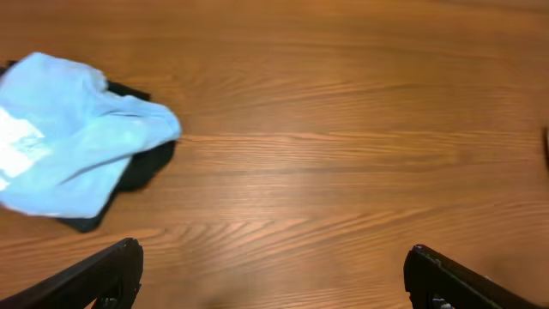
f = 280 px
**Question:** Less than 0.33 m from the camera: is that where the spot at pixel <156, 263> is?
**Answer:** no

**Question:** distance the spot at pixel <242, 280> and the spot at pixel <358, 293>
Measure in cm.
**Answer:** approx. 20.3 cm

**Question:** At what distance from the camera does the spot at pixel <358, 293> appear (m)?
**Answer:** approx. 0.479 m

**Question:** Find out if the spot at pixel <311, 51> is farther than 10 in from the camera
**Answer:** yes

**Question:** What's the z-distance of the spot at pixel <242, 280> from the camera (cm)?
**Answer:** approx. 45.1 cm

